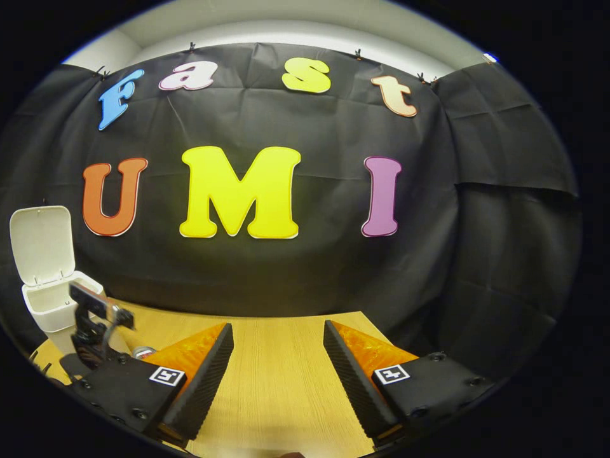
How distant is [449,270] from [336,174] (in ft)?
2.477

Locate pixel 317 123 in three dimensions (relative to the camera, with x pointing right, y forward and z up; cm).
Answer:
(5.2, 58.9, 39.8)

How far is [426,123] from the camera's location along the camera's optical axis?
68.7cm

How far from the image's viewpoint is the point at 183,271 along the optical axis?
0.547 meters

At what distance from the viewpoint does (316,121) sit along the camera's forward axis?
1.926ft

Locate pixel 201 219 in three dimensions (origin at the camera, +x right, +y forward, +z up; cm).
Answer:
(-30.5, 54.0, 3.5)

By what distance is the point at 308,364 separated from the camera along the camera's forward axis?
450mm

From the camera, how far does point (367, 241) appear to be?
0.686m

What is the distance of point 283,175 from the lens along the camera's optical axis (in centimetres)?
58.3

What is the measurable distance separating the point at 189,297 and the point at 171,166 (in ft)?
1.611

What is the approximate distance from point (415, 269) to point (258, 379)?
0.749 metres

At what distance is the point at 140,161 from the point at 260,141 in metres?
0.395

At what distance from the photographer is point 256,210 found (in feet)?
1.899

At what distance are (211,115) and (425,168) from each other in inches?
32.74

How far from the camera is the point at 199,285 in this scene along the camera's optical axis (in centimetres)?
57.3

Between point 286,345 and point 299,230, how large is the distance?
0.413m

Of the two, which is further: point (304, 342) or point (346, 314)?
point (346, 314)

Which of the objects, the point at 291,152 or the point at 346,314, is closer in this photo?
the point at 291,152

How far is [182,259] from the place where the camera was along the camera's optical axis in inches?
21.17

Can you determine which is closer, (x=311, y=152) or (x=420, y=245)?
(x=311, y=152)

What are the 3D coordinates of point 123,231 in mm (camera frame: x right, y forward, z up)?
(-572, 451, -2)
